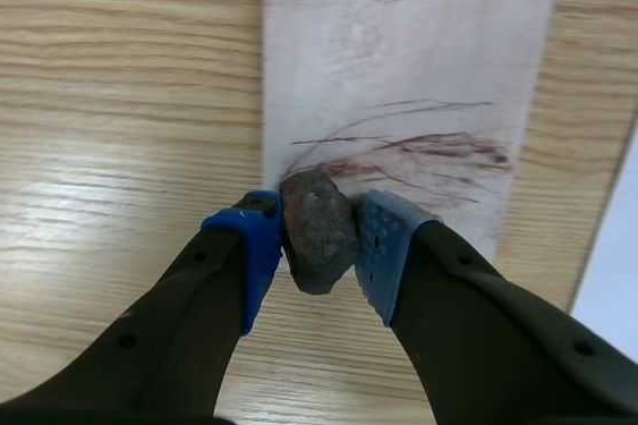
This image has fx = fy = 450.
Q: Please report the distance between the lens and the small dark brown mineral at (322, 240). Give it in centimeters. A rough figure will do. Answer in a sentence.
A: In camera coordinates, the small dark brown mineral at (322, 240) has a depth of 12 cm.
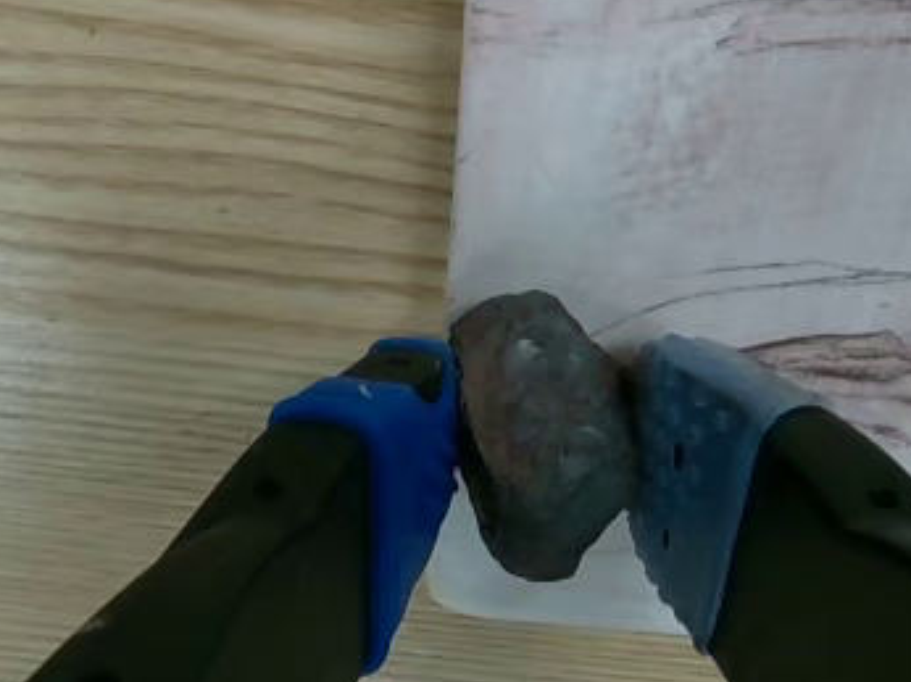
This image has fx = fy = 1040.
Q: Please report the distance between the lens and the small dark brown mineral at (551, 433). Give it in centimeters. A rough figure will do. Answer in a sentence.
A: In camera coordinates, the small dark brown mineral at (551, 433) has a depth of 12 cm.
